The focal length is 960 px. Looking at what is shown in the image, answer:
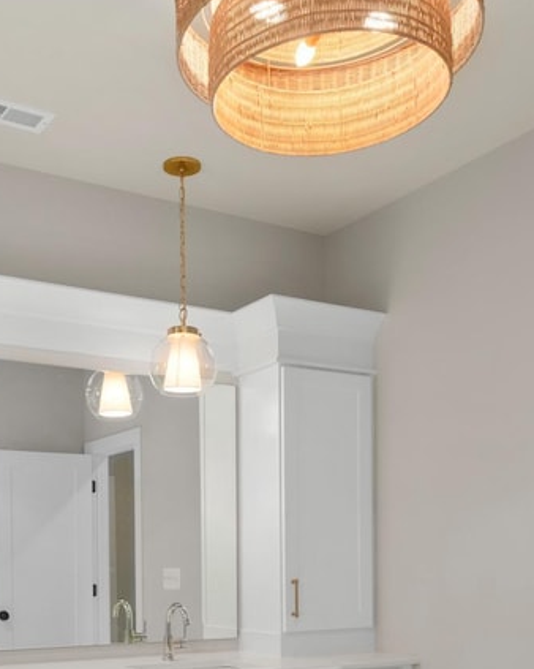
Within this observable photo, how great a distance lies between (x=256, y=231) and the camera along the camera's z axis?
422 cm

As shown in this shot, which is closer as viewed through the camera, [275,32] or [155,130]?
[275,32]

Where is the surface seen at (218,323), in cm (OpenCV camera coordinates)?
(-20, -4, 391)

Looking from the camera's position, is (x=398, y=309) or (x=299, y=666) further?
(x=398, y=309)

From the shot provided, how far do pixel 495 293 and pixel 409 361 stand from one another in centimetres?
47

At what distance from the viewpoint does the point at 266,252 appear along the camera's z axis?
4.24m

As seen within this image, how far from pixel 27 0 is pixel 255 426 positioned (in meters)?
1.85

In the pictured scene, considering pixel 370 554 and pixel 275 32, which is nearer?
pixel 275 32

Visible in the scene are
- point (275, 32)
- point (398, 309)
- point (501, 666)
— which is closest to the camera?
point (275, 32)

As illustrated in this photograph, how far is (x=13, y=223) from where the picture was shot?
3.55m

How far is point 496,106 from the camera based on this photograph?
3293 mm

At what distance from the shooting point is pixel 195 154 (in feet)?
11.6

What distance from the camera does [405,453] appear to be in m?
3.80

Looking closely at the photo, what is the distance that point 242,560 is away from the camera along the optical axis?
12.5ft

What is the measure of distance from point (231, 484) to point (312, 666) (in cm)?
85

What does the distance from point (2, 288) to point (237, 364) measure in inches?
41.3

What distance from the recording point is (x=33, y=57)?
2844 mm

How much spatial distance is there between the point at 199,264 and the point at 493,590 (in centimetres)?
173

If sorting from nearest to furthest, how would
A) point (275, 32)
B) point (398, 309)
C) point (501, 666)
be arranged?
point (275, 32)
point (501, 666)
point (398, 309)

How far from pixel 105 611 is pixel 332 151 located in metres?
2.13

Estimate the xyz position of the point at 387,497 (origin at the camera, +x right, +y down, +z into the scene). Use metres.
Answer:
(0.49, 0.66, 3.85)

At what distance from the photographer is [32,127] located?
3259 mm

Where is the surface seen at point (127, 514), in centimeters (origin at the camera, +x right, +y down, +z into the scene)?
(-53, 68, 356)
